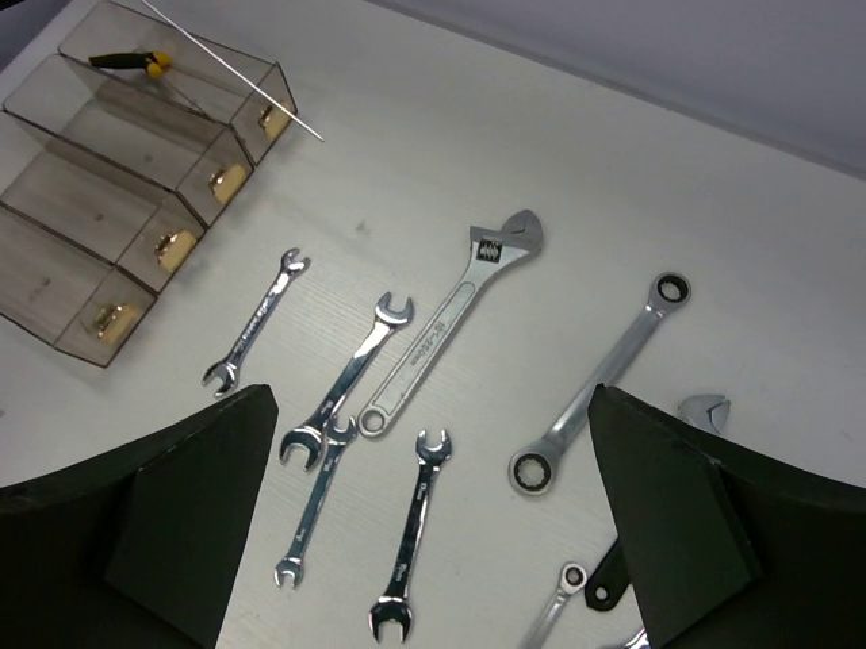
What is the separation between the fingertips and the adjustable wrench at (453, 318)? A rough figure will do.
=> about 31 cm
